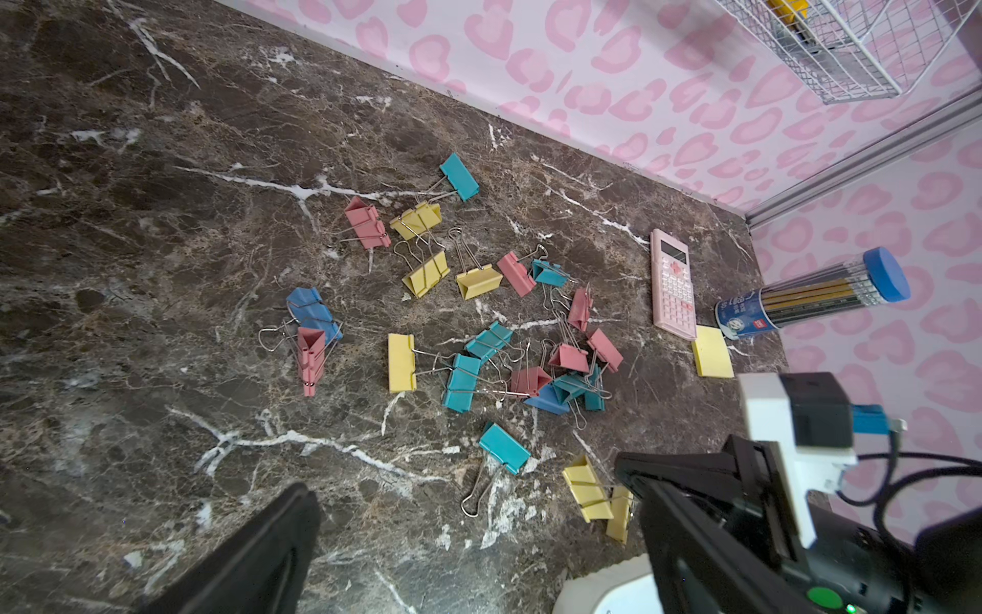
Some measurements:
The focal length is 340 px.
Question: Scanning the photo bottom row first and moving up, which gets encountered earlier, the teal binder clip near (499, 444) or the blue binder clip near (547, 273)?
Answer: The teal binder clip.

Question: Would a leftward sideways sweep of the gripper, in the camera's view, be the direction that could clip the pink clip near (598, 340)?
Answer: No.

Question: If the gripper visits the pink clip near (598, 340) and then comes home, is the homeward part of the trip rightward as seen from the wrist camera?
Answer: No.

